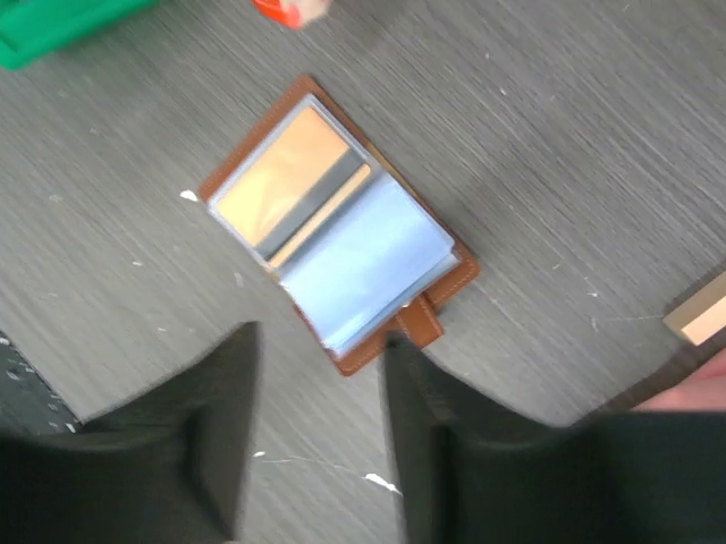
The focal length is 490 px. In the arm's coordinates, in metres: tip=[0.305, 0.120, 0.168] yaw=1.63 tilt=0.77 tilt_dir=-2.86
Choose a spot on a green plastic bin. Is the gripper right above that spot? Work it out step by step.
Green plastic bin: pixel (18, 28)
Going straight down, the gripper lands at: (372, 280)
Offset right in the image ≈ -0.212 m
Offset up in the image ≈ 0.148 m
Image right, in the arm's axes = (cos(yaw), sin(yaw)) = (cos(1.63), sin(1.63)) = (-0.059, 0.998)
Image up, in the arm's axes = (-sin(yaw), cos(yaw)) = (-0.998, -0.059)
Move = offset right * image right + offset up * image up = -0.212 * (-0.059, 0.998) + 0.148 * (-0.998, -0.059) = (-0.135, -0.220) m
New position = tip + move = (0.305, 0.120) + (-0.135, -0.220) = (0.170, -0.100) m
Length of the move = sqrt((-0.135)^2 + (-0.220)^2) = 0.258 m
Lined up (within 0.02 m)? 0.258 >= 0.02, so no
